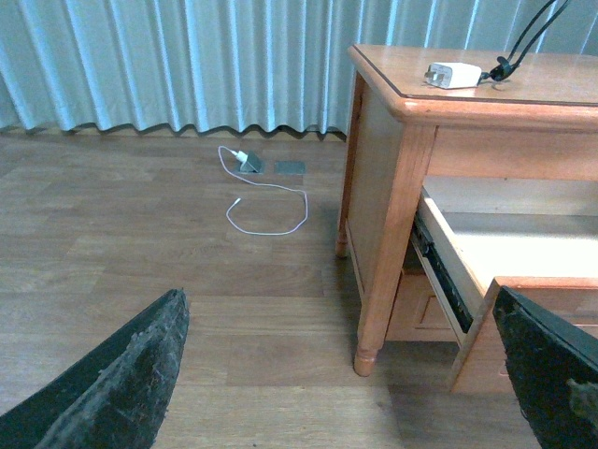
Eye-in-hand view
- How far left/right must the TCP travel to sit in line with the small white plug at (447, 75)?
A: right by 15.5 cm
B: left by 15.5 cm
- A
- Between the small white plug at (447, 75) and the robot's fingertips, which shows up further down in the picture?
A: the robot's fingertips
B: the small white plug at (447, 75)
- A
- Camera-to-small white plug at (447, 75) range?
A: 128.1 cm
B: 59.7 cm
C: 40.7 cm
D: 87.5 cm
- C
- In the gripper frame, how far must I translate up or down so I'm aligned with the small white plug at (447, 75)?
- up by 1.3 cm
